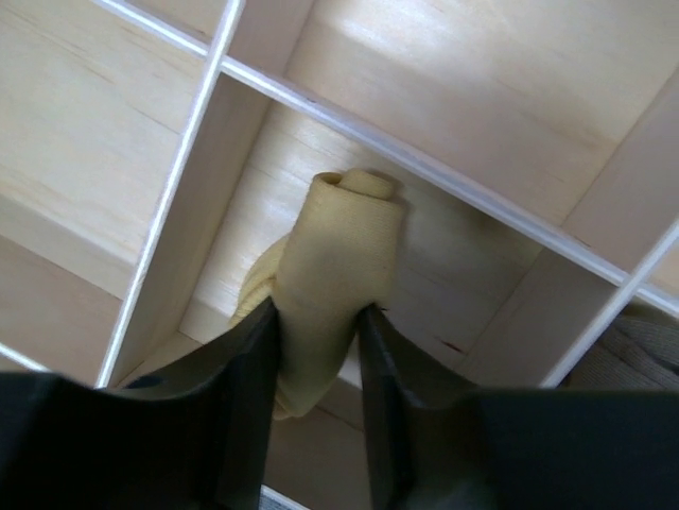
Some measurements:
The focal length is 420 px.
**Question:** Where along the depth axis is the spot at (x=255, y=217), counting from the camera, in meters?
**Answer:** 0.151

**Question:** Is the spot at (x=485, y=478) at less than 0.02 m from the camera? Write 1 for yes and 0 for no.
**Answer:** 0

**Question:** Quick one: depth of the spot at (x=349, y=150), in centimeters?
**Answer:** 13.8

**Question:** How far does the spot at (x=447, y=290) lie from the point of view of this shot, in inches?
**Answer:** 5.8

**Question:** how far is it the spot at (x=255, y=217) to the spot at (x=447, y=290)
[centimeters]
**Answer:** 7.4

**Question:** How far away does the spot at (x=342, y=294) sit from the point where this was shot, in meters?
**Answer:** 0.125

